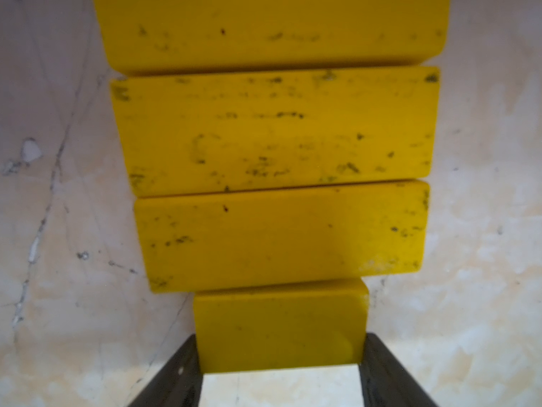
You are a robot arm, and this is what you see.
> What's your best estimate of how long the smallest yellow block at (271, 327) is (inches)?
About 2.3in
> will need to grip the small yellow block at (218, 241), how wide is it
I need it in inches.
About 1.1in
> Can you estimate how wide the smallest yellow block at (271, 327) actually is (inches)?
About 1.2in
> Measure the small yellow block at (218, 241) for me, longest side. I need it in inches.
About 3.5in
